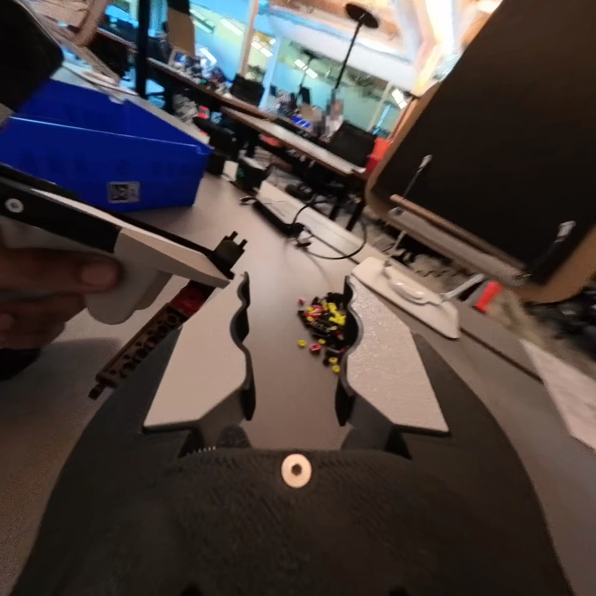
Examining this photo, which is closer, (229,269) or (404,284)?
(229,269)

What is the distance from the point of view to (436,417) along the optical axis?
6.4 centimetres

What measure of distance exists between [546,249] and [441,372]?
0.417 metres

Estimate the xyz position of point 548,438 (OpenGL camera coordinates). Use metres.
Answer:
(0.331, -0.185, -0.330)

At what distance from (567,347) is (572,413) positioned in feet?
12.493

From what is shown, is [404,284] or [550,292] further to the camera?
[404,284]

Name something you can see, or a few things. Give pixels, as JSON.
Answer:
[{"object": "black cable", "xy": [315, 255]}]

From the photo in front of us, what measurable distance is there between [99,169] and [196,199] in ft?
0.659

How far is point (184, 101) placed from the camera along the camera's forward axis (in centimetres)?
276.7

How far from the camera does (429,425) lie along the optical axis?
6.2cm

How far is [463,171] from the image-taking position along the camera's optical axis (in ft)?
1.237

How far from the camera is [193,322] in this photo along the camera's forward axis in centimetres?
9.5

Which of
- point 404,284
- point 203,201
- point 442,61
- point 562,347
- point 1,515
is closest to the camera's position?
point 1,515

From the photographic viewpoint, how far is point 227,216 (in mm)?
481

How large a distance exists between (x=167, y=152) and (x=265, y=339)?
298 mm

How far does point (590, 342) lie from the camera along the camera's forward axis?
3339mm

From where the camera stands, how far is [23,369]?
0.547 feet

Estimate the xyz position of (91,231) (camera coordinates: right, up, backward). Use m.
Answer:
(-0.099, 0.032, -0.120)
